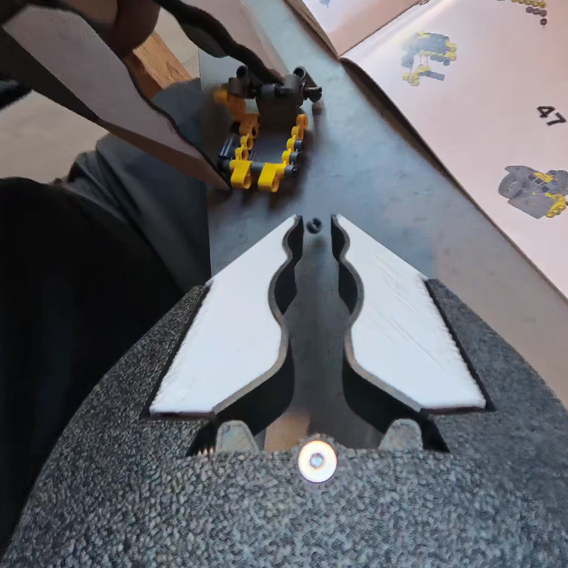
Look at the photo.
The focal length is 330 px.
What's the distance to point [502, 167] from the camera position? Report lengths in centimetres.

Approximately 13.3 centimetres.

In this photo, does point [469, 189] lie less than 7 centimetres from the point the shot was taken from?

No.

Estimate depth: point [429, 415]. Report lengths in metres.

Approximately 0.063 metres.

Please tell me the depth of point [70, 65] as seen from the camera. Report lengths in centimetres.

Approximately 13.5 centimetres.

